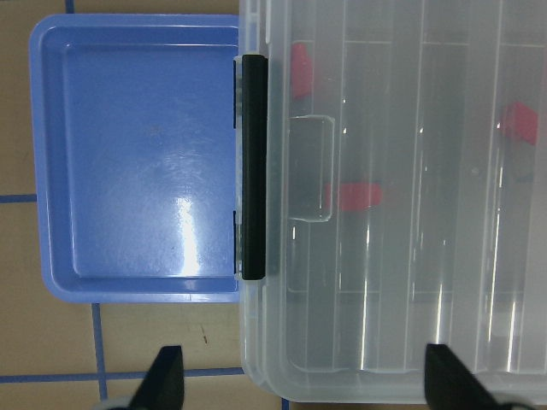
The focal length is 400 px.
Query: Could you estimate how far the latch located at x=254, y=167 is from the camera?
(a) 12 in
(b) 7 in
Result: a
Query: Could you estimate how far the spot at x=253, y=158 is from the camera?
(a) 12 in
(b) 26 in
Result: a
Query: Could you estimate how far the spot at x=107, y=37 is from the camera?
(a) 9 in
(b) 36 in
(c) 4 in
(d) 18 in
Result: d
